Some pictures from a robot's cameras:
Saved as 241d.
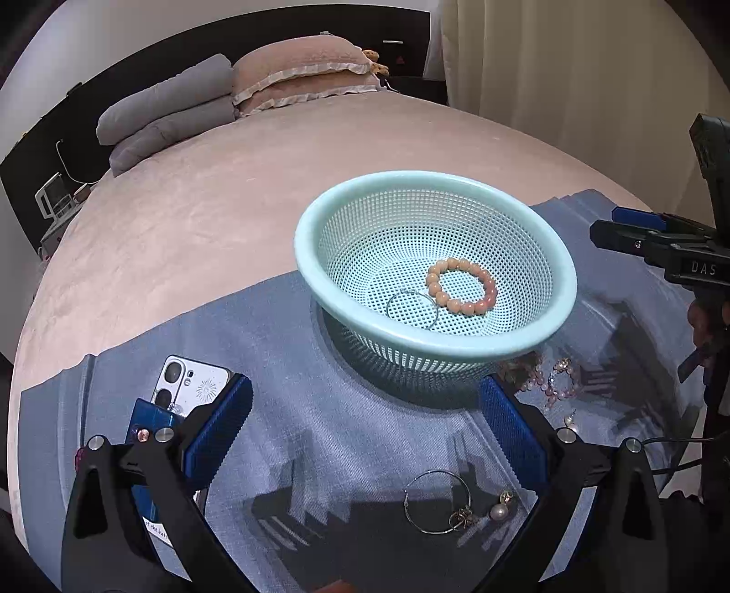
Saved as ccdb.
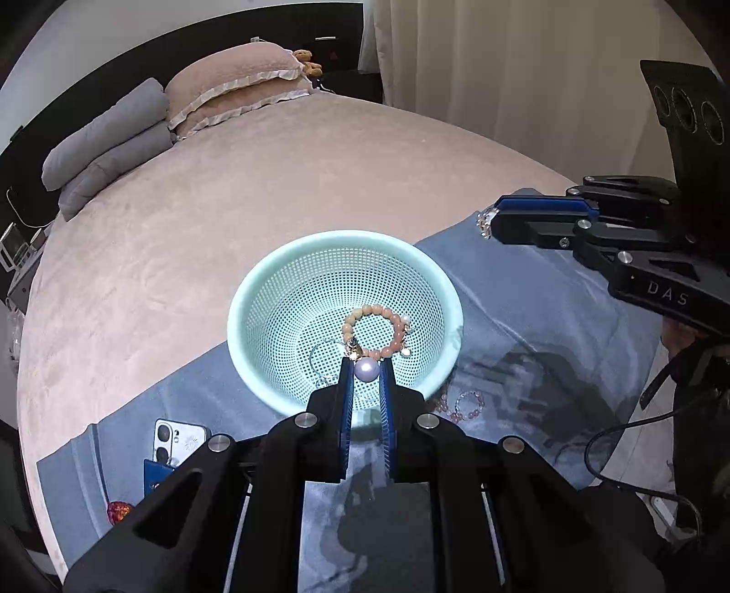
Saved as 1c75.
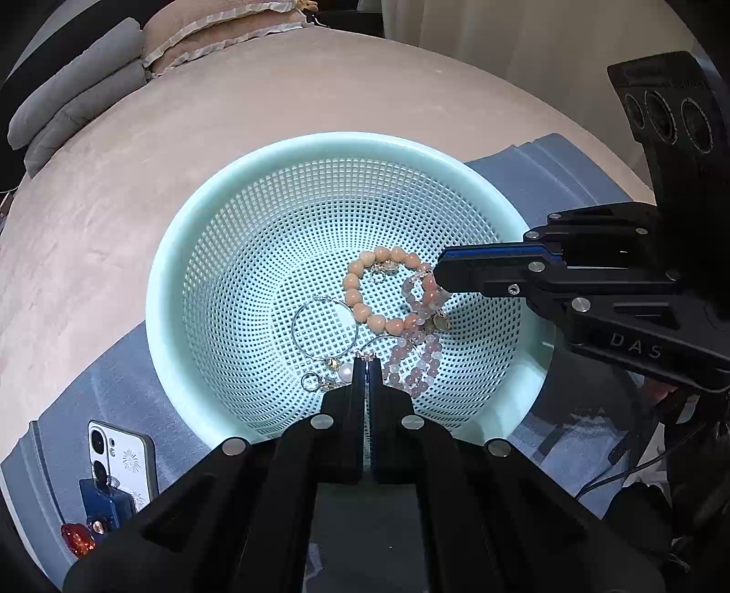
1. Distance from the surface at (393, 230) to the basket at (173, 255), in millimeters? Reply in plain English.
~160 millimetres
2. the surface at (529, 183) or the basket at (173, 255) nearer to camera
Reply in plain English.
That's the basket at (173, 255).
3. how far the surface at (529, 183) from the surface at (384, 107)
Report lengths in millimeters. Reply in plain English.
About 226 millimetres, straight-line.
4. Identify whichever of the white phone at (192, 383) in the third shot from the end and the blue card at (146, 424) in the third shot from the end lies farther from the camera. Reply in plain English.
The white phone is more distant.
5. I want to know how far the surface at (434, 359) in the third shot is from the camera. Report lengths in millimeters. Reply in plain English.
Close to 178 millimetres.
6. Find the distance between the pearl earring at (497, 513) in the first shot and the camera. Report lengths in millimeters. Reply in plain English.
I'd estimate 126 millimetres.
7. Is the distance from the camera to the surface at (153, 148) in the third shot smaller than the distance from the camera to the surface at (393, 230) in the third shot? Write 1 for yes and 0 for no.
0
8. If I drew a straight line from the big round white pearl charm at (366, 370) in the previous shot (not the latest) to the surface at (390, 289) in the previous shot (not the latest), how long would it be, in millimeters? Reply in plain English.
About 214 millimetres.
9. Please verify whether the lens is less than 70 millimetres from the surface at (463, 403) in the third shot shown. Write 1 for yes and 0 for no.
0
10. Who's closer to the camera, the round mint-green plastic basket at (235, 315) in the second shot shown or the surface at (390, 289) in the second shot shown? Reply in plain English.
Should be the round mint-green plastic basket at (235, 315) in the second shot shown.
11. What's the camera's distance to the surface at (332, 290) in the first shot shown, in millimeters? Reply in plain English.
Close to 148 millimetres.
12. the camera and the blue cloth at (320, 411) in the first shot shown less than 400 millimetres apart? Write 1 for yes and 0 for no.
1
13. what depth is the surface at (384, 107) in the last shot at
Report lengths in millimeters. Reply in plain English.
It's 338 millimetres away.
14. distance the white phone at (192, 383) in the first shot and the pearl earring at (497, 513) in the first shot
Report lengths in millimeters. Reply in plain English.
It's about 245 millimetres.
